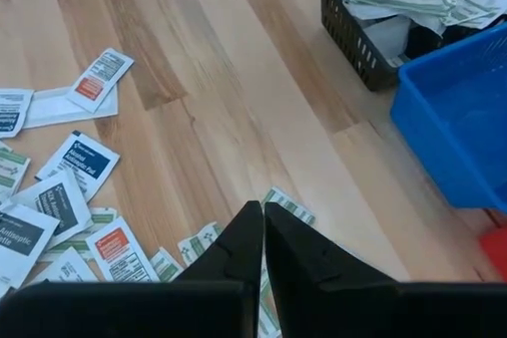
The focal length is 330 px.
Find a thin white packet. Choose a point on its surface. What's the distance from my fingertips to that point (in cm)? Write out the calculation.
Where the fingertips would meet: pixel (263, 213), depth ≈ 10.9 cm
Thin white packet: pixel (98, 78), depth ≈ 29.0 cm
Forward = object depth - fingertip depth = 29.0 - 10.9 = 18.1 cm
Right of the fingertips ≈ -13.0 cm
Down from the fingertips ≈ -9.0 cm
Total distance = √(forward² + right² + down²) = √(18.1² + (-13.0)² + (-9.0)²) = 24.0 cm
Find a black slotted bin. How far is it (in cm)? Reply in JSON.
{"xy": [375, 70], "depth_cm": 24.9}
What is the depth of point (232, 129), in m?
0.273
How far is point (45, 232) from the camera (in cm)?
23.5
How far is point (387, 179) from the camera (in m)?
0.254
